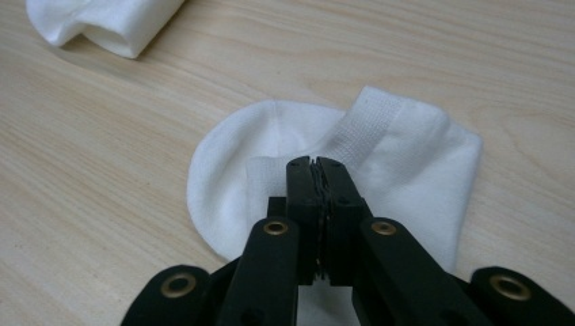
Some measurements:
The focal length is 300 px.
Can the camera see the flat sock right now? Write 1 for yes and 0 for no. 1
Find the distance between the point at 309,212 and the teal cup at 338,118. I don't see any teal cup in this image.
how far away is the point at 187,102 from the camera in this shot It's about 0.148 m away.
